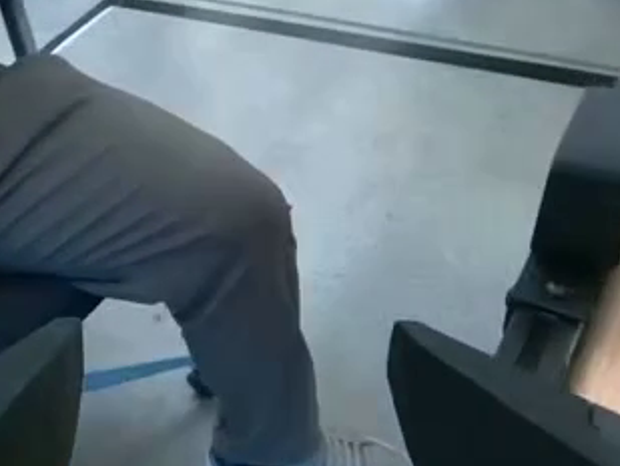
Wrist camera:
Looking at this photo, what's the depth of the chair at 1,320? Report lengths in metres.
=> 0.668 metres.
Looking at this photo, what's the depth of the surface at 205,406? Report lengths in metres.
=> 1.147 metres.
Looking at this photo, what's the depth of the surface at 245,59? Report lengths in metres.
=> 1.872 metres.
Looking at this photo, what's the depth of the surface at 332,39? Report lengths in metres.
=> 1.894 metres.
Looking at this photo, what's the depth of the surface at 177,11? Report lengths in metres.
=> 2.098 metres.
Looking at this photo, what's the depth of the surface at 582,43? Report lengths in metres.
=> 1.778 metres.
